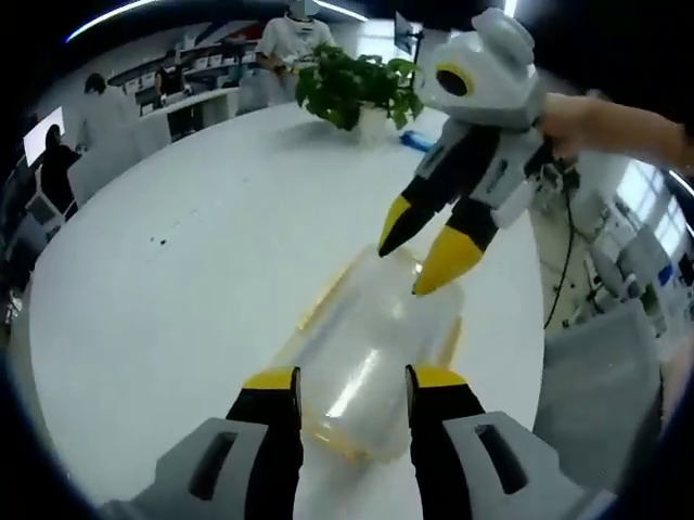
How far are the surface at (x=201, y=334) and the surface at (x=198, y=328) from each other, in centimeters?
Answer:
Best guess: 0.8 cm.
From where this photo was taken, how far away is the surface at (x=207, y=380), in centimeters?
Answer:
I'd say 17.1 cm.
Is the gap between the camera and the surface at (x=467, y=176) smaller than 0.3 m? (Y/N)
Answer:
Y
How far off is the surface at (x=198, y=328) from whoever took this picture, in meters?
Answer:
That's 0.206 m.
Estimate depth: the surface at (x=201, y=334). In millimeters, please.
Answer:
The surface at (x=201, y=334) sits about 203 mm away.
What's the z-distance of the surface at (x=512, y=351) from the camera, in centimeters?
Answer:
I'd estimate 22.9 cm.
